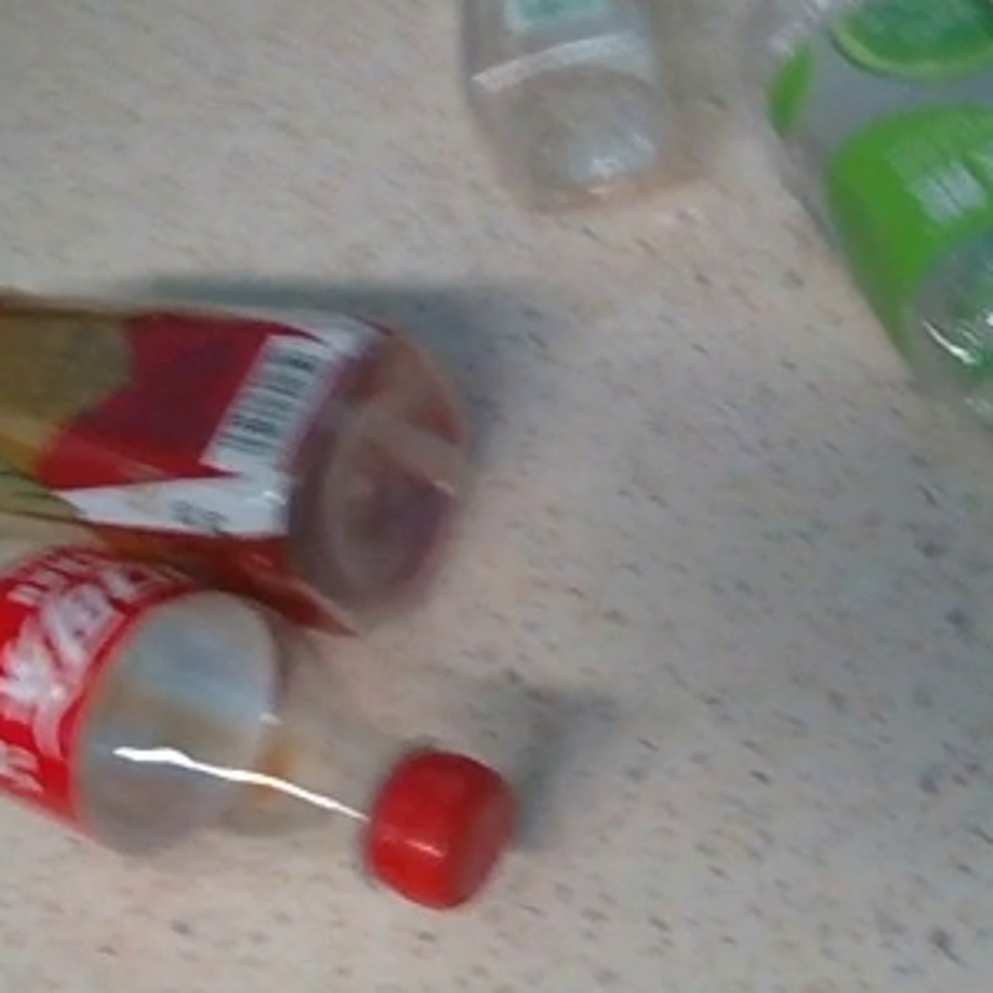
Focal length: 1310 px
How wide does the red cap located at (443,818) measure?
[A] 2 in
[B] 1 in
Answer: [B] 1 in
From this vantage point, how far off is the bottle located at (991,220)?
[A] 3 in
[B] 10 in
[C] 5 in
[D] 1 in
Answer: [B] 10 in
